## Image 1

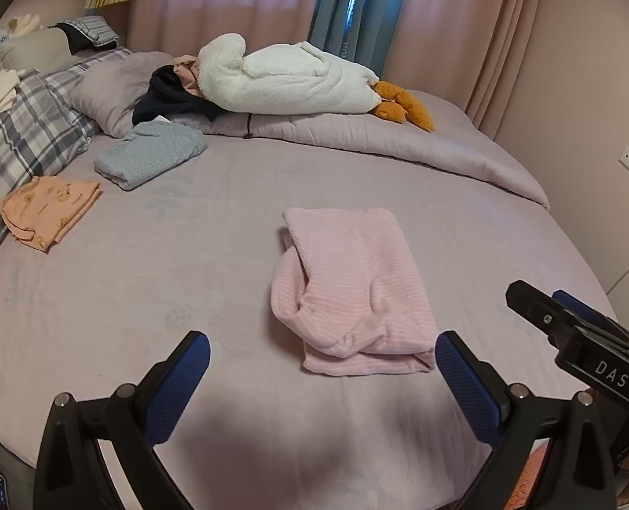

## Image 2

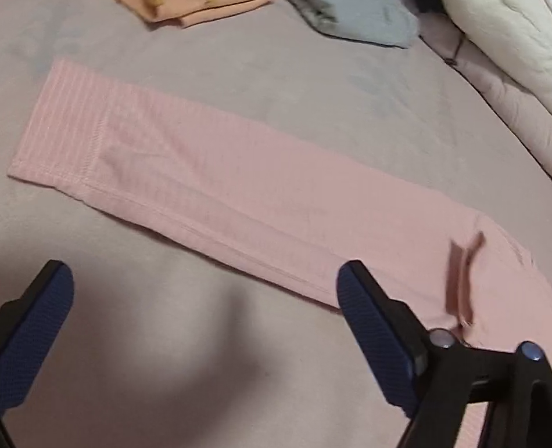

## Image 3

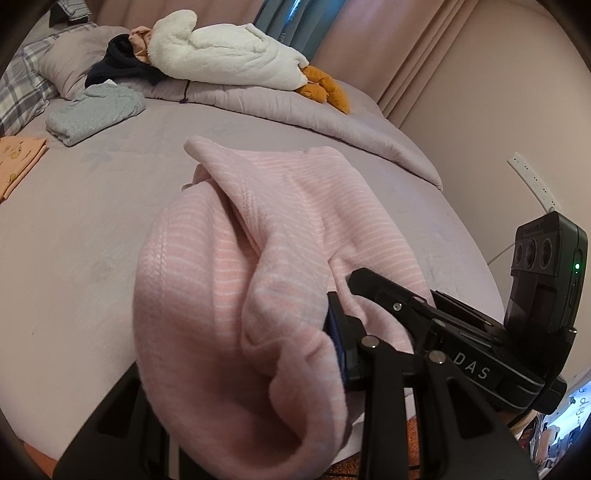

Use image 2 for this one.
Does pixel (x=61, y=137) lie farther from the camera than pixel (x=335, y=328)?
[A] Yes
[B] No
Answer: [B] No
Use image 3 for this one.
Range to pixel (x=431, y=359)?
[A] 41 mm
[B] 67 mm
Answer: [B] 67 mm
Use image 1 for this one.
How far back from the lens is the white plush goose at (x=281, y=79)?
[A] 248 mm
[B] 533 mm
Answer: [B] 533 mm
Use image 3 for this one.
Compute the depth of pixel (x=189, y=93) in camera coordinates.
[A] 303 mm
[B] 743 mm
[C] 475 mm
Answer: [C] 475 mm
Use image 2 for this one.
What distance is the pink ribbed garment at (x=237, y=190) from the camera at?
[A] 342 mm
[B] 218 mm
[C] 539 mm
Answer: [B] 218 mm
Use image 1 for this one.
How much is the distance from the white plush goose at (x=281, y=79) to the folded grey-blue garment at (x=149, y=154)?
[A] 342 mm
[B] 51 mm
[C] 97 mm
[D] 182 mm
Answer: [A] 342 mm
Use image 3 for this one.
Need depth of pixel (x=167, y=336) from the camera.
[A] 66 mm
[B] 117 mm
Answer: [A] 66 mm
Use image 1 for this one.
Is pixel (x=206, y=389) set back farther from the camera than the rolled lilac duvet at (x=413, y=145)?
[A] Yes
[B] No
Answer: [B] No
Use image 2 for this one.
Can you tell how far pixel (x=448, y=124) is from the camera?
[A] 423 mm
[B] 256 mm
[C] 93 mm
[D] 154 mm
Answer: [A] 423 mm
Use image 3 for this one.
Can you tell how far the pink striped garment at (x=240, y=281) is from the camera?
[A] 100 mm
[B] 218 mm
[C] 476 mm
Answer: [A] 100 mm
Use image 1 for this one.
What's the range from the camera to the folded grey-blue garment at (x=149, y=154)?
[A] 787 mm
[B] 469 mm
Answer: [B] 469 mm
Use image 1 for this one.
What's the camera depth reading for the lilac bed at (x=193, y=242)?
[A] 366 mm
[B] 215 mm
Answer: [A] 366 mm
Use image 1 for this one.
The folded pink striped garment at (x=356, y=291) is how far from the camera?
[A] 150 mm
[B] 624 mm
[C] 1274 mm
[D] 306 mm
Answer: [D] 306 mm
